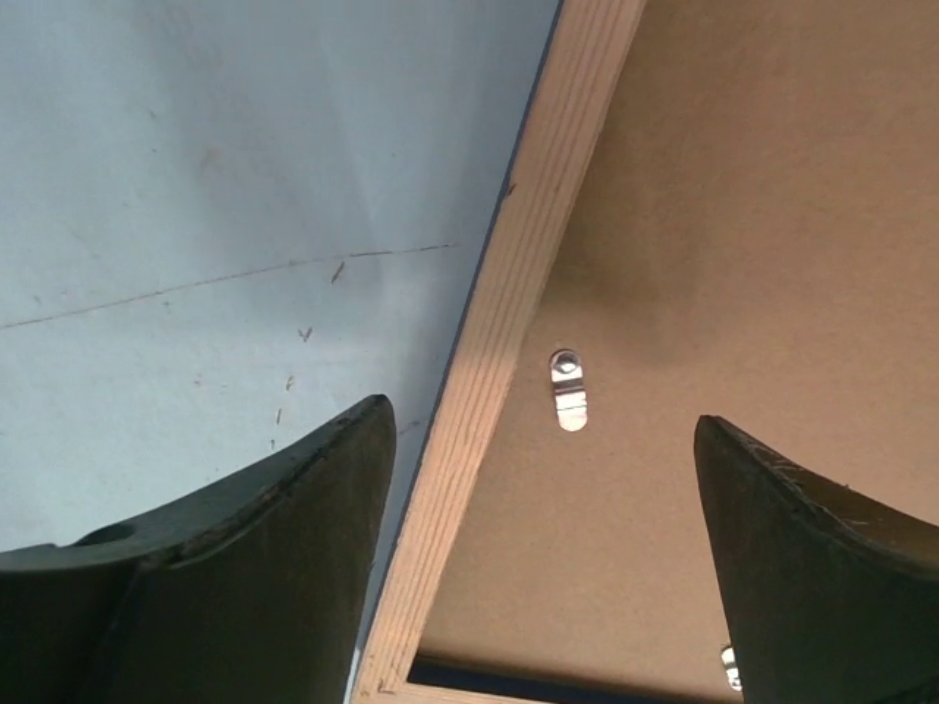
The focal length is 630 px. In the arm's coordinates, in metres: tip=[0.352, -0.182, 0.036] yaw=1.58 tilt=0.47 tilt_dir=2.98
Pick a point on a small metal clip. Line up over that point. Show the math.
Small metal clip: pixel (564, 363)
Going straight down, the gripper lands at: (533, 381)
Offset right in the picture ~ 0.008 m
Offset up in the picture ~ 0.006 m
Picture right, in the arm's axes = (cos(yaw), sin(yaw)) = (cos(1.58), sin(1.58)) = (-0.009, 1.000)
Picture up, in the arm's axes = (-sin(yaw), cos(yaw)) = (-1.000, -0.009)
Move = offset right * picture right + offset up * picture up = 0.008 * (-0.009, 1.000) + 0.006 * (-1.000, -0.009) = (-0.006, 0.008) m
New position = tip + move = (0.352, -0.182) + (-0.006, 0.008) = (0.346, -0.174) m
Distance to move = sqrt((-0.006)**2 + 0.008**2) = 0.010 m
Lined up already (within 0.02 m)? 0.010 < 0.02, so yes
